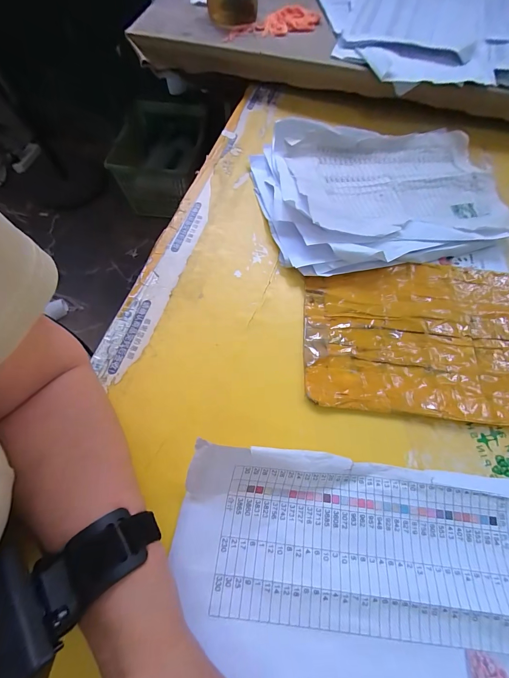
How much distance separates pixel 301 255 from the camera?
0.35m

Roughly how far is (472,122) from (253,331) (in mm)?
558

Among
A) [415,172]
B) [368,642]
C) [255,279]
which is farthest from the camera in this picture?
[415,172]

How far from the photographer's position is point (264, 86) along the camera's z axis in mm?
515

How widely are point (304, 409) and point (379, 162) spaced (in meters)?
0.40

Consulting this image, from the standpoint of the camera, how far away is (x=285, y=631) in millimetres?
203

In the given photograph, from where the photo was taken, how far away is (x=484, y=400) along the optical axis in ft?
0.94

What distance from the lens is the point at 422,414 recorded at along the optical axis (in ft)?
0.91

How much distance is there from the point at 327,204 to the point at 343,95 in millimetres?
289

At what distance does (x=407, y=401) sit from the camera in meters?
0.28

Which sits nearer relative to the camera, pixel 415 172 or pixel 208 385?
pixel 208 385

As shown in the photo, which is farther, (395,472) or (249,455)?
(395,472)

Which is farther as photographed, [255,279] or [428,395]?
[255,279]

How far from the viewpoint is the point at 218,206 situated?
396mm

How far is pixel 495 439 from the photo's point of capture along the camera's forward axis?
0.898 feet

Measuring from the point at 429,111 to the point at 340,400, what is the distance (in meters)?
0.55

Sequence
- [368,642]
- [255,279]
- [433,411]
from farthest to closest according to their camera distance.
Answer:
1. [255,279]
2. [433,411]
3. [368,642]

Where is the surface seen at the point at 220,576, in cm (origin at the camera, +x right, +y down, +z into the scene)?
(-2.6, 18.0, 21.5)

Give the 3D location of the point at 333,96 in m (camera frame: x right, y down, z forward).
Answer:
(0.136, -0.411, 0.518)

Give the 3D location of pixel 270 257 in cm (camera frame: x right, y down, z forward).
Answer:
(2.0, -9.9, 36.8)

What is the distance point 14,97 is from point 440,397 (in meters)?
1.77

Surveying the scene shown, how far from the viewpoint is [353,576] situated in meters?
0.22

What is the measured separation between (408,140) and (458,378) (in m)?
0.38
